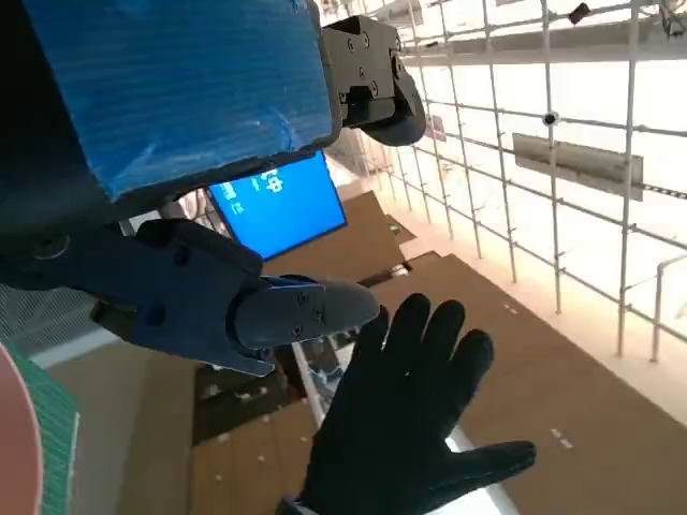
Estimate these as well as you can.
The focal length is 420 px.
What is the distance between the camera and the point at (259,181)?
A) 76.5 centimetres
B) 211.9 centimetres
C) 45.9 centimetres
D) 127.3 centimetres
D
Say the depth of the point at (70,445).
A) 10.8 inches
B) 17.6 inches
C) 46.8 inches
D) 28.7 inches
B
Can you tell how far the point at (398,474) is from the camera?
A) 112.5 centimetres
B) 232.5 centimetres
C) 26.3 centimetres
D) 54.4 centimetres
C
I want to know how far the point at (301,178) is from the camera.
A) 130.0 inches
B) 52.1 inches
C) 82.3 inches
B
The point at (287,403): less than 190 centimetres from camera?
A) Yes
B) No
B
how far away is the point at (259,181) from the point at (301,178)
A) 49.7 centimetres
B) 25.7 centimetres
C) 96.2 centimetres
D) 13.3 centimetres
D
